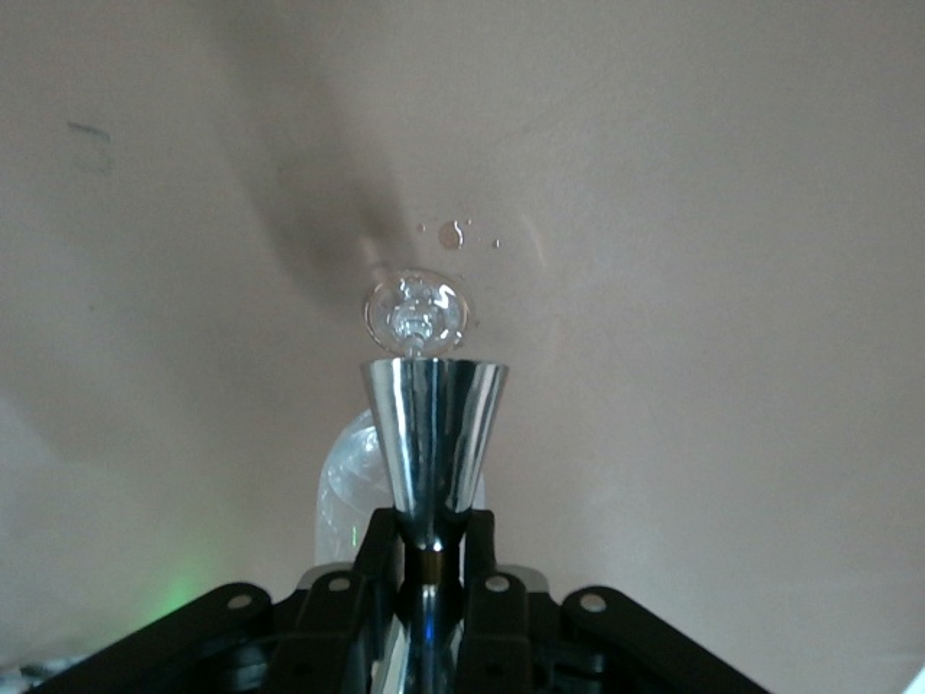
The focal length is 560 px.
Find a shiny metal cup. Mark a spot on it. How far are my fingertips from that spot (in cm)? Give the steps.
Where the fingertips would meet: pixel (431, 565), depth ≈ 16.4 cm
Shiny metal cup: pixel (435, 405), depth ≈ 14.4 cm
Forward = object depth - fingertip depth = 14.4 - 16.4 = -2.0 cm
Right of the fingertips ≈ 0.2 cm
Down from the fingertips ≈ -4.9 cm
Total distance = sqrt(forward^2 + right^2 + down^2) = sqrt((-2.0)^2 + 0.2^2 + (-4.9)^2) = 5.3 cm
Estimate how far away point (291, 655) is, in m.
0.09
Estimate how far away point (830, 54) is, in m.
0.28
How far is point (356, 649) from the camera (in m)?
0.10
